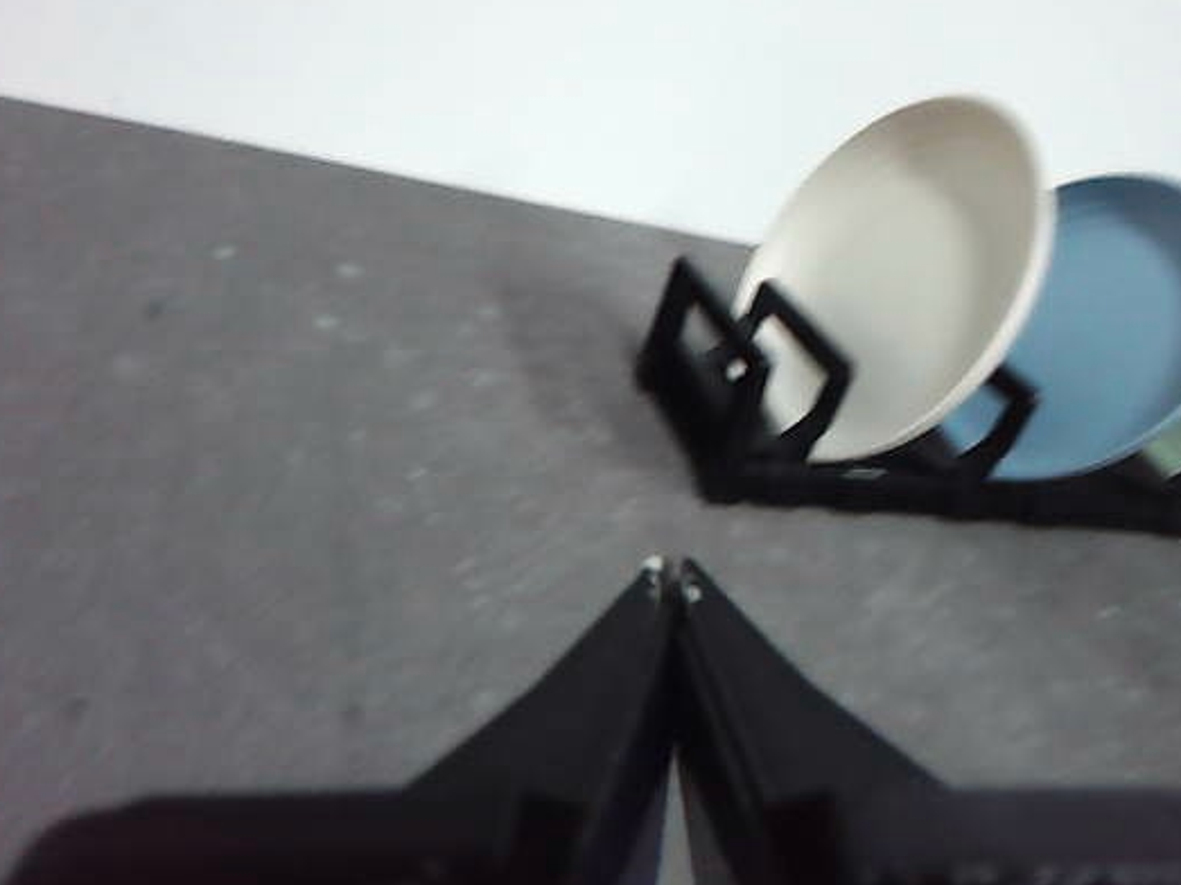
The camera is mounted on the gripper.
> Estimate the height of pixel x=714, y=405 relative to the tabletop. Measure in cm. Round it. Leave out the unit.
4
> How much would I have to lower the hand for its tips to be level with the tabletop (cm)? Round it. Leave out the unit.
16
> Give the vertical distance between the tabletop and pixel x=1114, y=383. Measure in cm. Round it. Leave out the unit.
9
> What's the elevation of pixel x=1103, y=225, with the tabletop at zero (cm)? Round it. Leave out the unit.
15
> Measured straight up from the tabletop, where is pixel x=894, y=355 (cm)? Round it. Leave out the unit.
7
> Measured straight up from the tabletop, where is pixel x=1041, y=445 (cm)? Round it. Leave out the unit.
5
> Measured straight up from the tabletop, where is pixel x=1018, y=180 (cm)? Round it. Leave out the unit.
17
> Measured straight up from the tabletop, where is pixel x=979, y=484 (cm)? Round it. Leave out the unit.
2
